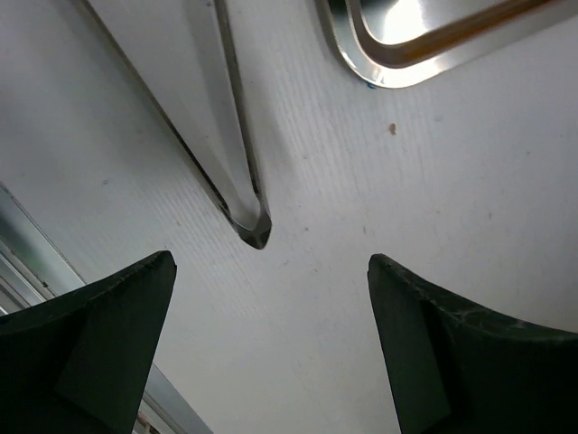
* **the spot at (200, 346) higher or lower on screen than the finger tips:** lower
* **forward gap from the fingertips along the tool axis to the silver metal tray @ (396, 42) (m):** 0.110
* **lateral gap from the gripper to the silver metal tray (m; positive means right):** +0.065
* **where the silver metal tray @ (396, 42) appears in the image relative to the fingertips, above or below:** above
